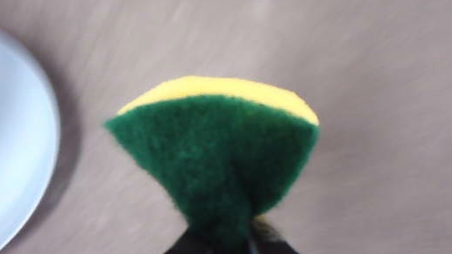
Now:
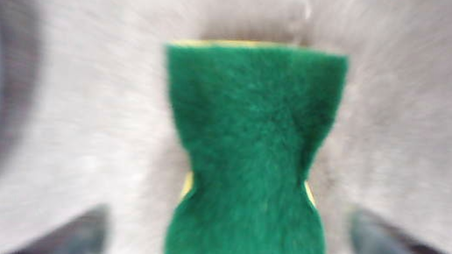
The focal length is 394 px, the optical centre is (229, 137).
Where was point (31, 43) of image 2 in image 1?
[71, 144]
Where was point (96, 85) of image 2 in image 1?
[110, 170]
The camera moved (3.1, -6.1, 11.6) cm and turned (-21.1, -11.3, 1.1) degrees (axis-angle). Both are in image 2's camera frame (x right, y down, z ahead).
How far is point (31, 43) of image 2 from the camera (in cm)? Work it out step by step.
In image 1: (71, 144)
Lens distortion: small
Corrected for the turn = (71, 144) rotated by (21.1, 11.3, -1.1) degrees = (148, -1)
Disparity in x = 148 - 31 = 117 px
Pixels from centre = 148 - 229 = -81 px
Depth = (focal length · move right - pixels from centre · move ahead) / disparity = (394 · 3.1 - (-81) · 11.6) / 117 = (1221.4 - (-939.6)) / 117 = 2161 / 117 = 18.5 cm
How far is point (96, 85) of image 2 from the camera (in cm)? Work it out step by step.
In image 1: (110, 170)
Lens distortion: small
Corrected for the turn = (110, 170) rotated by (21.1, 11.3, -1.1) degrees = (188, 24)
Disparity in x = 188 - 96 = 92 px
Pixels from centre = 188 - 229 = -41 px
Depth = (focal length · move right - pixels from centre · move ahead) / disparity = (394 · 3.1 - (-41) · 11.6) / 92 = (1221.4 - (-475.6)) / 92 = 1697 / 92 = 18.4 cm
